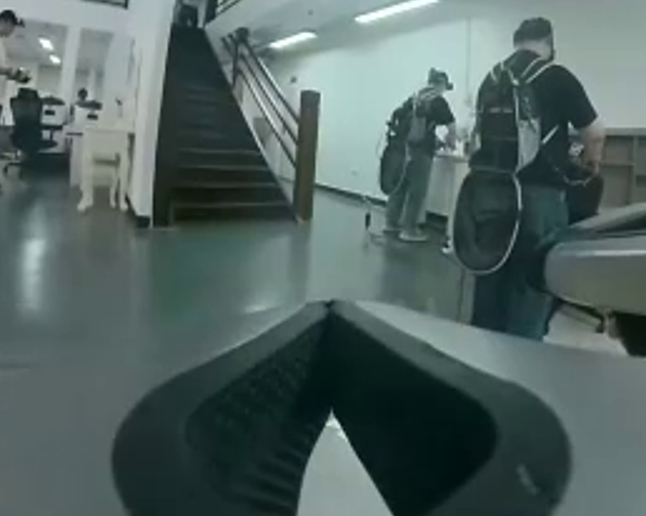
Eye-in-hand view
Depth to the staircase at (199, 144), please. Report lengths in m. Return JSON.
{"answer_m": 3.856}
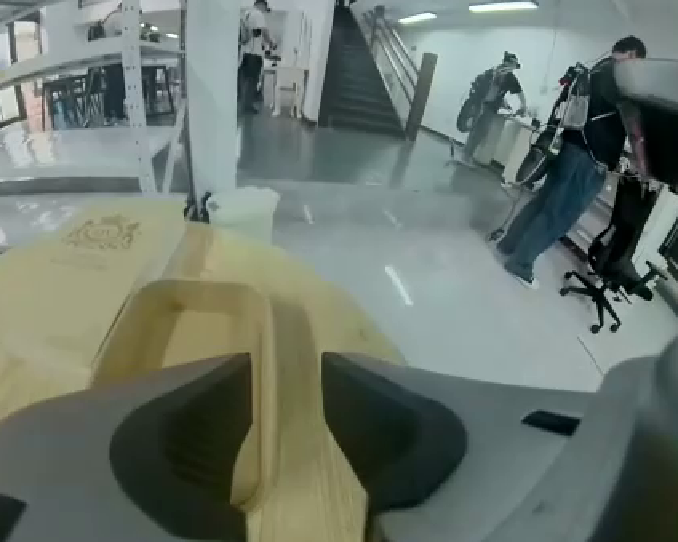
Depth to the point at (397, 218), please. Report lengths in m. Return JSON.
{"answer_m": 1.856}
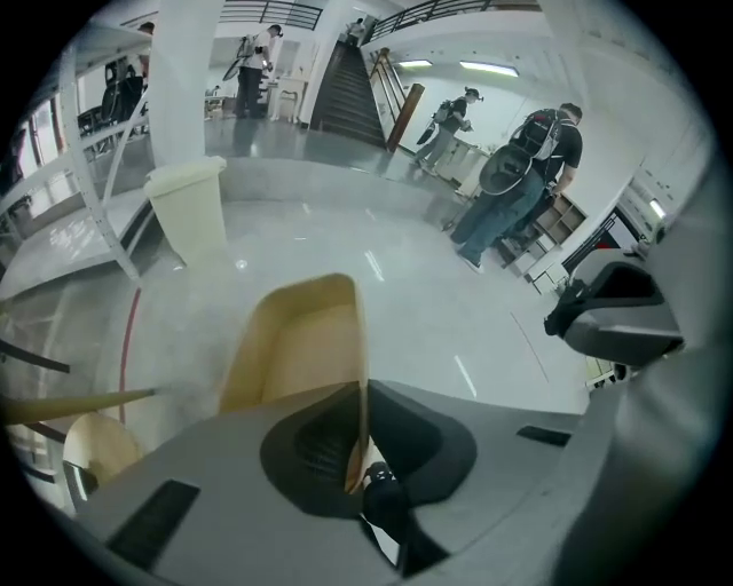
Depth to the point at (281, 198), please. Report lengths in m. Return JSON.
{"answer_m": 1.056}
